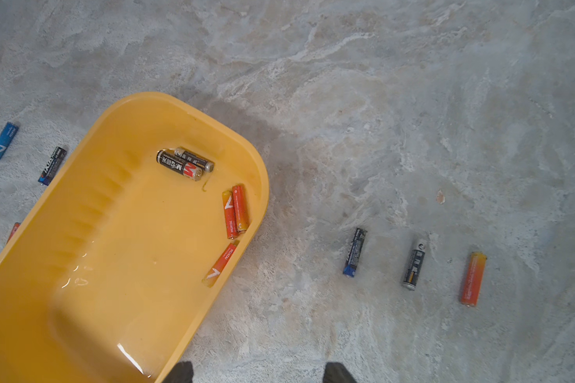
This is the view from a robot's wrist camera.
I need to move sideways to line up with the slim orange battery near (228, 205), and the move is 31 millimeters to the left.
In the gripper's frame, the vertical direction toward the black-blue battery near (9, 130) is up.
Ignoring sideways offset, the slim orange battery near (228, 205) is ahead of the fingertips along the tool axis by 178 millimeters.
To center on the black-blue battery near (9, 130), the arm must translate left.
